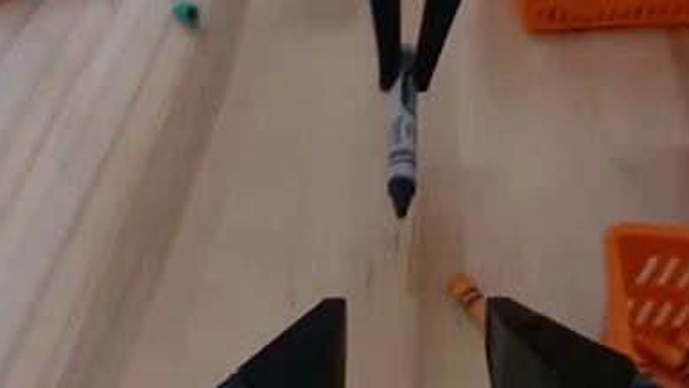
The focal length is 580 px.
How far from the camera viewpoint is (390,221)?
0.265 meters

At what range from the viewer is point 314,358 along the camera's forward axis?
0.077 m

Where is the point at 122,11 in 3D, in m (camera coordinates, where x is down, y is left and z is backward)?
(-0.115, 0.140, -0.381)

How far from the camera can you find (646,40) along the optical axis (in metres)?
0.326

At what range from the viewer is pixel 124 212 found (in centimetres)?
28.1

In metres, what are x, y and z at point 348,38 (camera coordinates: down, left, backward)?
(-0.090, -0.003, -0.346)

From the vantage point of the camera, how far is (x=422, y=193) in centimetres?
27.3

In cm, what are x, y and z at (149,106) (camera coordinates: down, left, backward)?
(-4.7, 10.5, -32.5)

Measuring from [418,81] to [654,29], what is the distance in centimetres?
20.5

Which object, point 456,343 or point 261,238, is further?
point 261,238

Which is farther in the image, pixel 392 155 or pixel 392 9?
pixel 392 9

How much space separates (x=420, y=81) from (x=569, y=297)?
10.9 centimetres

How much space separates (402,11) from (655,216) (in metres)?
0.194

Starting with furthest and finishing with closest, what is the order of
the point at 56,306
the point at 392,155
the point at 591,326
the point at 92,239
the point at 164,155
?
the point at 164,155, the point at 92,239, the point at 56,306, the point at 591,326, the point at 392,155

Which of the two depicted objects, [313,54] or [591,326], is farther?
[313,54]

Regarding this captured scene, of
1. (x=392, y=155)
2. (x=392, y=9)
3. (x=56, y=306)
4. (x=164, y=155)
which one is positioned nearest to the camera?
(x=392, y=155)

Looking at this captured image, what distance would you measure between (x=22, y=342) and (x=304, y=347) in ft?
0.693

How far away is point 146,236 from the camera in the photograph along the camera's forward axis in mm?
272

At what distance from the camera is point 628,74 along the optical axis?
1.018ft

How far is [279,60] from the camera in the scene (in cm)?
34.0

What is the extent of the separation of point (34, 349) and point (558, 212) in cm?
23.3

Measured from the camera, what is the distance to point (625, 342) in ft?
0.550

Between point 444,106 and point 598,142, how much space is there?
0.261ft
